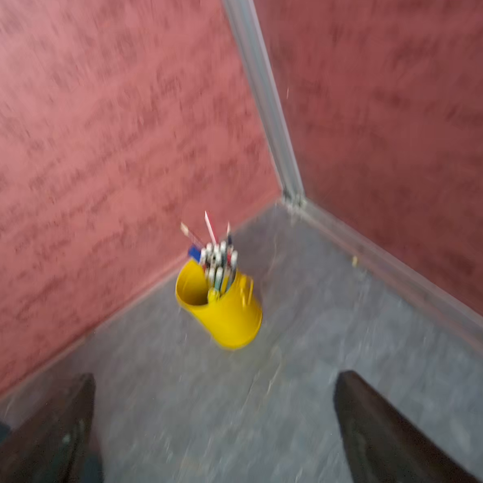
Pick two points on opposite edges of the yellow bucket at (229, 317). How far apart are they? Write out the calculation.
Actual size ~ 14.7 cm
Edge pixels: (188, 262), (257, 334)
Size in the image = sqrt((257 - 188)**2 + (334 - 262)**2) = 100 px
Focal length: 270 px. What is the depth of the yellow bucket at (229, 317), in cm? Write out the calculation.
Distance = focal length * actual size / size in the image = 270 * 14.7 / 100 = 39.7 cm
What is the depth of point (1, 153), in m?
0.406
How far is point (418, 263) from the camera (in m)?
0.401
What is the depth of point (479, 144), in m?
0.242
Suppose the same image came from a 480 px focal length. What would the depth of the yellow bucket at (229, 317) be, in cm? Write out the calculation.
Distance = focal length * actual size / size in the image = 480 * 14.7 / 100 = 70.6 cm
